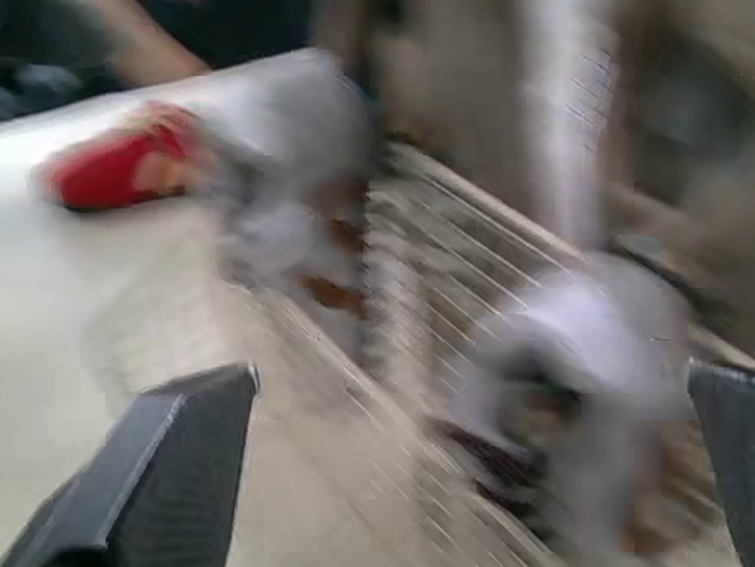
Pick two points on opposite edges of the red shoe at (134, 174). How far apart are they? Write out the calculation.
Actual span ≈ 6.1 cm
Endpoints: (110, 131), (148, 199)
Apparent span = √((148 − 110)² + (199 − 131)²) = 78 px
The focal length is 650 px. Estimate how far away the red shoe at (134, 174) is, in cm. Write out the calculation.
Distance = focal length × actual span ÷ apparent span = 650 × 6.1 ÷ 78 = 50.8 cm
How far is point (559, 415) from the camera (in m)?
0.161
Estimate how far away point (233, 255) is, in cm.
25.5
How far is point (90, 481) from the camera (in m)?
0.066
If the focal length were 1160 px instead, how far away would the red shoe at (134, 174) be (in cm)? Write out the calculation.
Distance = focal length × actual span ÷ apparent span = 1160 × 6.1 ÷ 78 = 90.7 cm
